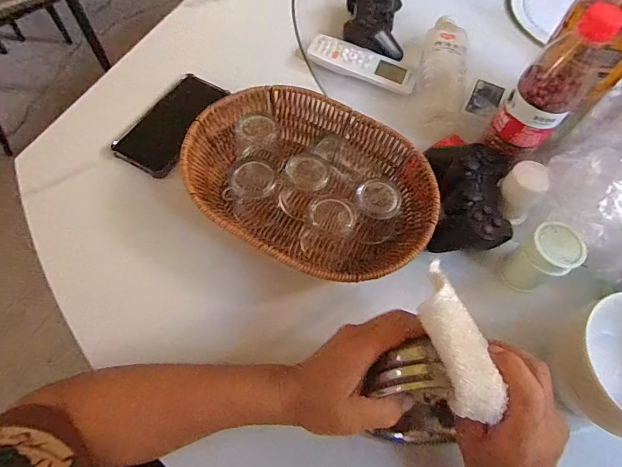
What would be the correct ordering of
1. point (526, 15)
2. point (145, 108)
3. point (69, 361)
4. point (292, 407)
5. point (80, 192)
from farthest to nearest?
point (526, 15) → point (145, 108) → point (80, 192) → point (69, 361) → point (292, 407)

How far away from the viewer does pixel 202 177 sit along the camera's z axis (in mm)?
433

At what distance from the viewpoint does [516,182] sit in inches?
16.67

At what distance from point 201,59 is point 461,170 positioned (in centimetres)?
40.6

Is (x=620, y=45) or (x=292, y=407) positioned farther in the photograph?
(x=620, y=45)

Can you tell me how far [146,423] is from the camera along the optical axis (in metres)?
0.306

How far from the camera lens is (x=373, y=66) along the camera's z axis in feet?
1.829

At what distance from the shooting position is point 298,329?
38.7 centimetres

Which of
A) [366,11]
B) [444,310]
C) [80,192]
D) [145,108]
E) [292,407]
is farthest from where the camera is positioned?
[366,11]

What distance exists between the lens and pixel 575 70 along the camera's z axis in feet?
1.221

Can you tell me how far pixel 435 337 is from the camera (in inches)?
9.66

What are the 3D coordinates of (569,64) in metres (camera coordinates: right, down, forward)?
(0.248, -0.162, 0.374)

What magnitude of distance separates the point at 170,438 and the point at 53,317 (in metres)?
0.183

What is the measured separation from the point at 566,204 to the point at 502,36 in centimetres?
41.7

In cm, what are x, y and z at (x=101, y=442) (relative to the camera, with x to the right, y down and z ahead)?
(-16.1, 16.0, 29.8)

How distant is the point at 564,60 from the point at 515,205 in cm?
14.7

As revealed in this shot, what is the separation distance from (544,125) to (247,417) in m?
0.405

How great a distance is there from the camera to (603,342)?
34.3cm

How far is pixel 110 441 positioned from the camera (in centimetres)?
30.0

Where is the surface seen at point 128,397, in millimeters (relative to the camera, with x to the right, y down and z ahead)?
(-145, 130, 309)

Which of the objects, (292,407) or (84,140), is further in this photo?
(84,140)

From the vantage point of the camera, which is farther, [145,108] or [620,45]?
[145,108]

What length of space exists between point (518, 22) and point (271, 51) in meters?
0.412
